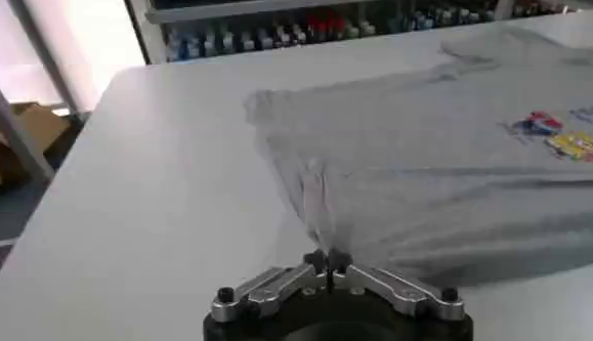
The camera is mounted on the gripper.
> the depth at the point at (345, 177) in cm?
approximately 32 cm
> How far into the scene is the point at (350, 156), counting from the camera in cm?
approximately 35 cm
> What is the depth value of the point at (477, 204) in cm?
approximately 28 cm
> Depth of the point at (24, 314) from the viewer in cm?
approximately 24 cm
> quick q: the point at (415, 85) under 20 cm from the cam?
no
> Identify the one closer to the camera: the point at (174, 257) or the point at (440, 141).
the point at (174, 257)
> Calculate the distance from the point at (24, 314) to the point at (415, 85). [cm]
approximately 47 cm
